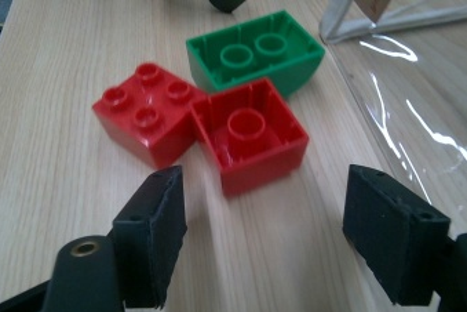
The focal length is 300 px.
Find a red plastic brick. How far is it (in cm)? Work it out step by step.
Position in the image: (244, 152)
Edges: (233, 89), (271, 179)
Size in pixels = √((271 − 233)² + (179 − 89)²) = 98 px
Real size ≈ 3.5 cm
Depth = focal length × real size ÷ size in pixels = 300 × 3.5 ÷ 98 = 10.7 cm
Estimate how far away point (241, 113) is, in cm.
10.5
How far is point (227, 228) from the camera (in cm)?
10.6
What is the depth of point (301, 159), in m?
0.108
